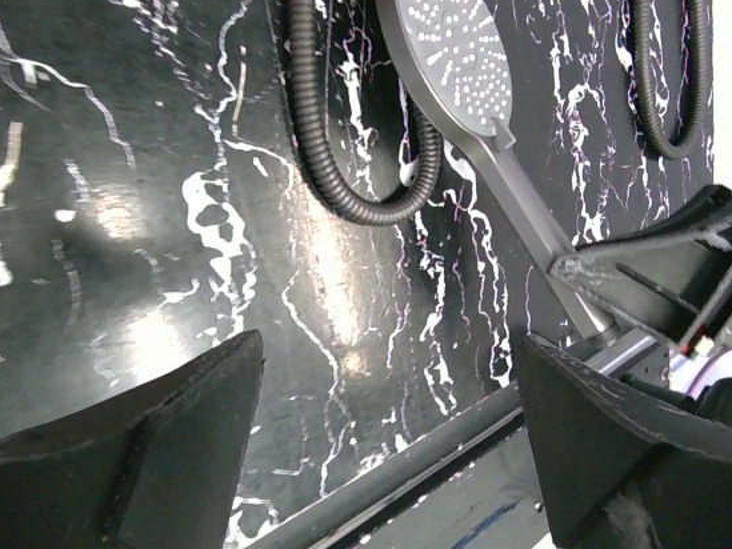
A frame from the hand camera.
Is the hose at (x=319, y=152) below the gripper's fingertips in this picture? No.
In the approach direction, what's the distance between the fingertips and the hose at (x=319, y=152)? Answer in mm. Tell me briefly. Around 147 mm to go.
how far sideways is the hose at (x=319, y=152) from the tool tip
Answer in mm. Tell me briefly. Just about 39 mm left.
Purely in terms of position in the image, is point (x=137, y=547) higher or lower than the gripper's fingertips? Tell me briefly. Point (x=137, y=547) is lower in the image.
